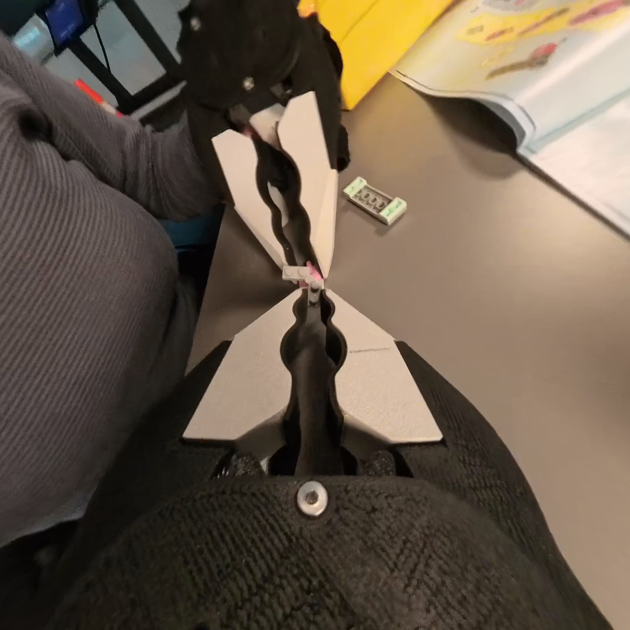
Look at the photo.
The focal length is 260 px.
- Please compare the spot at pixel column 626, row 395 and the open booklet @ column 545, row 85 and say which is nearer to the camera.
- The spot at pixel column 626, row 395
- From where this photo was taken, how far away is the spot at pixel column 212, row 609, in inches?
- ~1.5 in
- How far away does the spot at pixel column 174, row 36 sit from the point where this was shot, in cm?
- ~223.4 cm
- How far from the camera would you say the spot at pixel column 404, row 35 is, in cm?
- ~23.4 cm
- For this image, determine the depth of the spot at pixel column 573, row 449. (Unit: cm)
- ~10.1 cm
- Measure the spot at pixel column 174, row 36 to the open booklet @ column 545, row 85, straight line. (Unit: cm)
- ~332.6 cm
